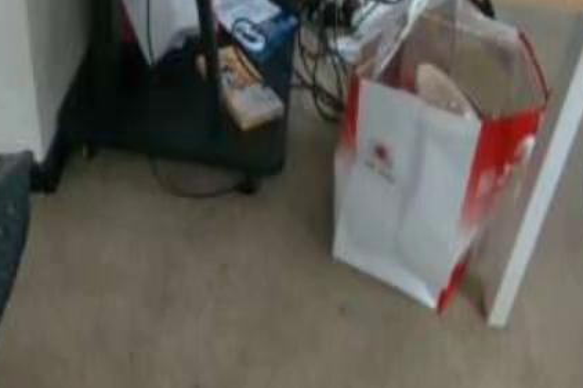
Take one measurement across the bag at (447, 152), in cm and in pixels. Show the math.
Physical size ~ 27.6 cm
Edge pixels: (347, 99), (507, 184)
Apparent size = sqrt((507 - 347)**2 + (184 - 99)**2) = 181 px
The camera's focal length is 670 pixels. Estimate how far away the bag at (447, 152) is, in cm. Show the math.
Distance from the camera = focal length * physical size / apparent size = 670 * 27.6 / 181 = 102.2 cm
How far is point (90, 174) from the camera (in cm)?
130.9
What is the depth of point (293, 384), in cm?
108.9
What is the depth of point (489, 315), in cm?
118.2
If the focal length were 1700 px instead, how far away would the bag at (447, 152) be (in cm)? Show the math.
Distance from the camera = focal length * physical size / apparent size = 1700 * 27.6 / 181 = 259.2 cm
